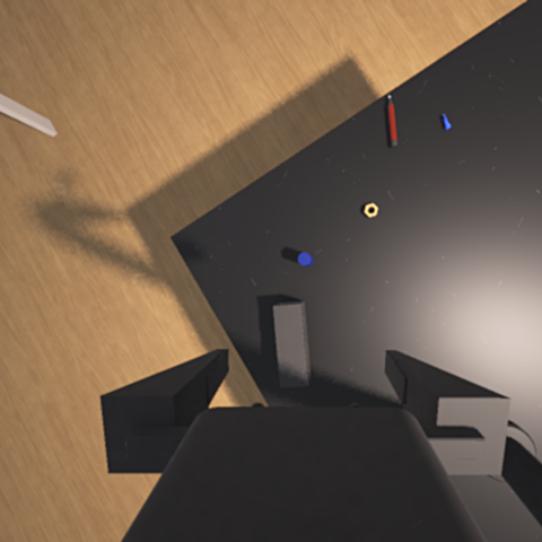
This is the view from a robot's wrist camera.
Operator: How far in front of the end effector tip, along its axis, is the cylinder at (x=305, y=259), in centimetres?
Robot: Approximately 26.8 centimeters
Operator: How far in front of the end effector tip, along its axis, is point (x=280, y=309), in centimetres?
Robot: Approximately 25.7 centimeters
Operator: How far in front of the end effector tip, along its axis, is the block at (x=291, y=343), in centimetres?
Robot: Approximately 24.7 centimeters
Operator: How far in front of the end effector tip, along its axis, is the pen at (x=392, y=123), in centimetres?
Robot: Approximately 32.2 centimeters
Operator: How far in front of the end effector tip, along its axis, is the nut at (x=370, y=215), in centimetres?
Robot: Approximately 30.3 centimeters
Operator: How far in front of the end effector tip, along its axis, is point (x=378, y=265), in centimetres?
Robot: Approximately 29.9 centimeters
